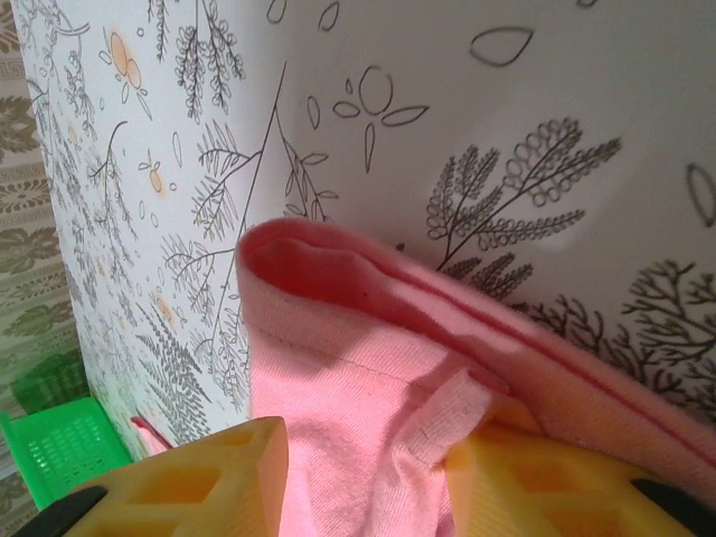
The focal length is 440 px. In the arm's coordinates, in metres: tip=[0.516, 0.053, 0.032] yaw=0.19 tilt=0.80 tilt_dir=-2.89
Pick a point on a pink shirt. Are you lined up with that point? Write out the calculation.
Pink shirt: at (336, 337)
Spot straight below the gripper: (377, 425)
Error right in the picture ~ -0.010 m
Error up in the picture ~ 0.021 m
Picture right, in the arm's axes = (cos(yaw), sin(yaw)) = (cos(0.19), sin(0.19)) = (0.982, 0.189)
Picture up, in the arm's axes = (-sin(yaw), cos(yaw)) = (-0.189, 0.982)
Move = error right * picture right + error up * picture up = -0.010 * (0.982, 0.189) + 0.021 * (-0.189, 0.982) = (-0.014, 0.019) m
New position = tip + move = (0.516, 0.053) + (-0.014, 0.019) = (0.502, 0.072) m
Distance to move = sqrt((-0.014)**2 + 0.019**2) = 0.024 m
Lined up (within 0.02 m)? 0.024 >= 0.02, so no
